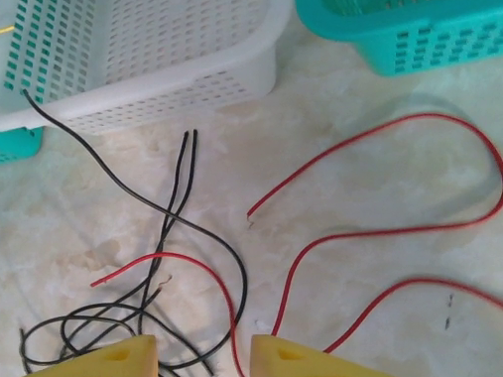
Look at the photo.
Q: which way from the gripper is the teal basket seen at x=407, y=29 in the image, left or right?
A: Right
Q: Would you say my fingertips are to the right of the white basket seen at x=118, y=47? True or false?
A: True
Q: Camera-relative depth: does the teal basket seen at x=407, y=29 move closer or farther to get to the white basket seen at x=118, y=47?
A: Farther
